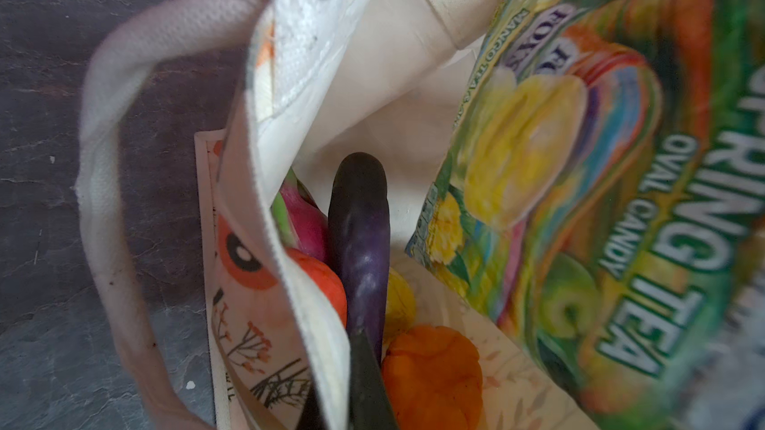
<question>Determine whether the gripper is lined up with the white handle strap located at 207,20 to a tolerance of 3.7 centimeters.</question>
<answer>No.</answer>
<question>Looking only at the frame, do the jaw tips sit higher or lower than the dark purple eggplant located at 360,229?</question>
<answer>In the frame, the jaw tips appear lower than the dark purple eggplant located at 360,229.</answer>
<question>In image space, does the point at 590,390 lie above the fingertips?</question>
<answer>No.</answer>
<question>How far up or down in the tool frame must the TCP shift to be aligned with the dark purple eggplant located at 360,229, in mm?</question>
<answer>Move the gripper 45 millimeters down.</answer>
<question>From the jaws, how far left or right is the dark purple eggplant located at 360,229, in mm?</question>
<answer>Probably 12 millimeters right.</answer>
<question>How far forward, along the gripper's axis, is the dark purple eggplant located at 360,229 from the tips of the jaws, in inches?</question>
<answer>4.6 inches along the approach axis.</answer>
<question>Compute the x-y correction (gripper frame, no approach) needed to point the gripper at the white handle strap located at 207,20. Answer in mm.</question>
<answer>Move the gripper 30 millimeters left and 86 millimeters up.</answer>
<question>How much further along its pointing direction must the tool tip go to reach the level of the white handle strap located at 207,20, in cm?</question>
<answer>Still 1.4 centimeters.</answer>
